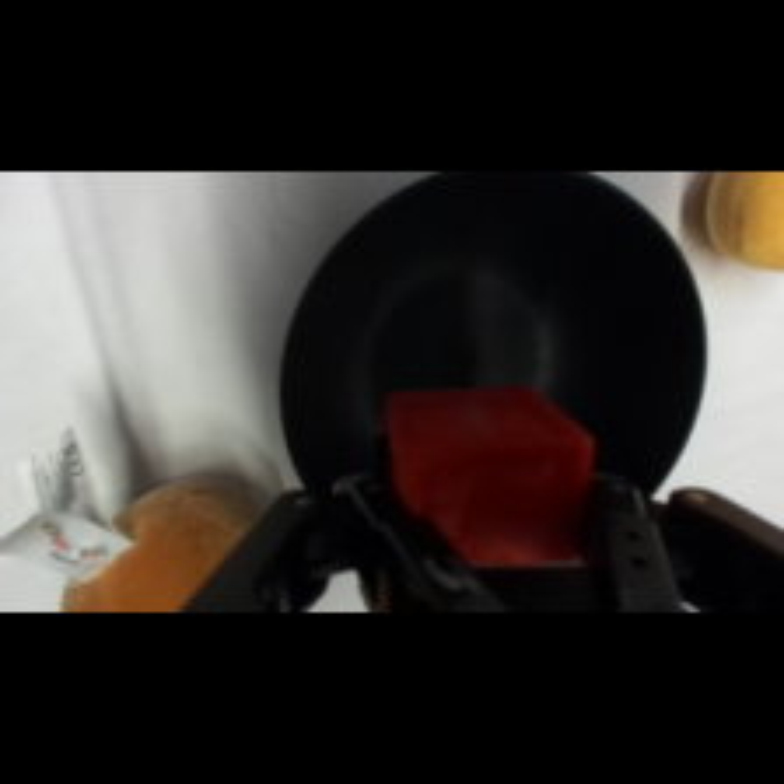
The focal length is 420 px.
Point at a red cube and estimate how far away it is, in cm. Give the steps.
Location: (502, 474)
Endpoints: (393, 477), (589, 477)
Span in pixels = 589 − 393 = 196 px
Real span ≈ 5.7 cm
Depth = focal length × real span / span in pixels = 420 × 5.7 / 196 = 12.2 cm
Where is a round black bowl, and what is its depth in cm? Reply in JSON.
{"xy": [565, 288], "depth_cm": 19.6}
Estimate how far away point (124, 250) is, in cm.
19.1
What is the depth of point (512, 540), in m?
0.125
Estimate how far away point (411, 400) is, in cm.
14.9
